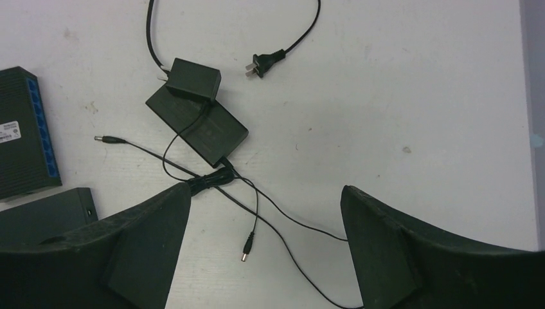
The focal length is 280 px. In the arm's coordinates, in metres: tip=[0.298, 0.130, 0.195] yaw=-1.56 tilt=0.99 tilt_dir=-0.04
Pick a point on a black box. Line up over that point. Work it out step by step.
Black box: pixel (29, 170)
Going straight down, the gripper lands at: (254, 187)
Gap right in the image ≈ -0.244 m
Gap up in the image ≈ 0.017 m
Image right, in the arm's axes = (cos(yaw), sin(yaw)) = (cos(-1.56), sin(-1.56)) = (0.011, -1.000)
Image up, in the arm's axes = (-sin(yaw), cos(yaw)) = (1.000, 0.011)
Move = gap right × image right + gap up × image up = -0.244 × (0.011, -1.000) + 0.017 × (1.000, 0.011) = (0.014, 0.244) m
Goal = tip + move = (0.298, 0.130) + (0.014, 0.244) = (0.312, 0.374) m
Distance to move = √(0.014² + 0.244²) = 0.244 m
Lined up before the move (within 0.02 m)? 0.244 ≥ 0.02, so no
